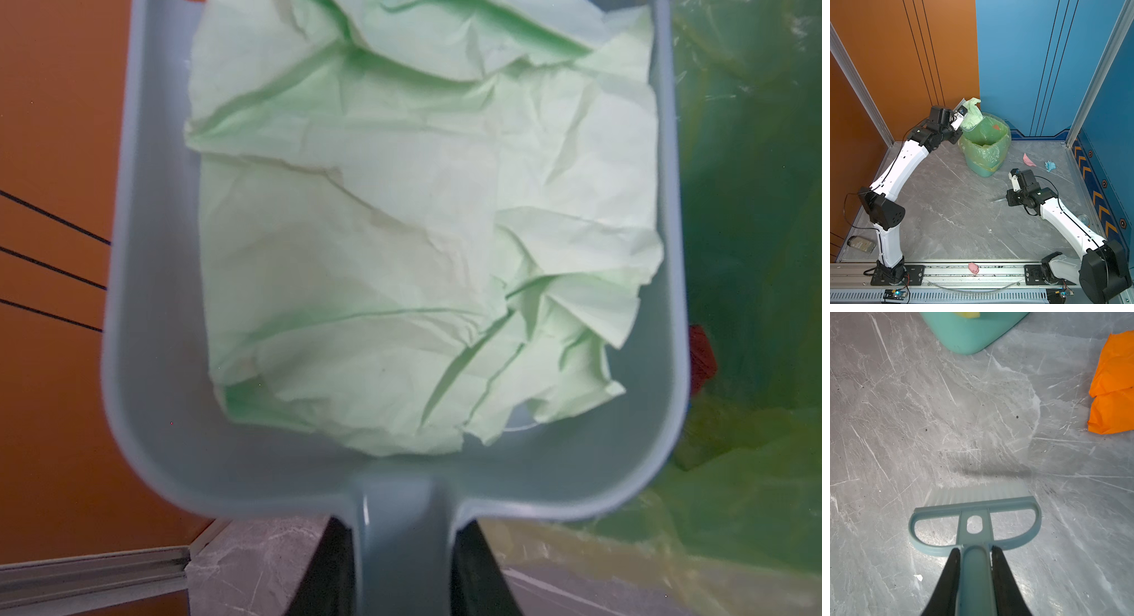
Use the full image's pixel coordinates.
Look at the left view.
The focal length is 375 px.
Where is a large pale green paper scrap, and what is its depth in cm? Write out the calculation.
Pixel: (401, 225)
Edge pixels: (199, 211), (656, 211)
Apparent size = 656 - 199 = 457 px
Actual size ~ 10.8 cm
Distance = focal length * actual size / apparent size = 375 * 10.8 / 457 = 8.9 cm
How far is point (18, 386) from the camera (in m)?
0.306
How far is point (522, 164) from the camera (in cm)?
8.8
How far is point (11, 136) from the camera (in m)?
0.217
